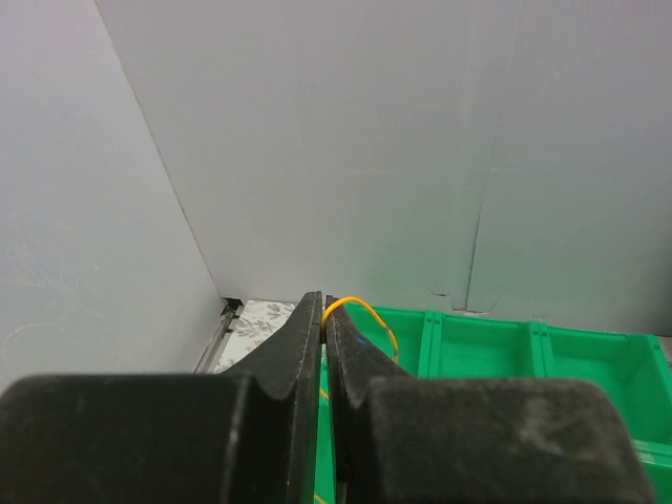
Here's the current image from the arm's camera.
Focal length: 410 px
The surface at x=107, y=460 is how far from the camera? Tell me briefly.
Roughly 3.0cm.
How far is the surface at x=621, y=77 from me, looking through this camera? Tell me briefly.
38.4cm or so.
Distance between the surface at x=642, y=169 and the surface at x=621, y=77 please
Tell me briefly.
Somewhere around 10.8cm.
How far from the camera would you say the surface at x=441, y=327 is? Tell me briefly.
Around 50.4cm.
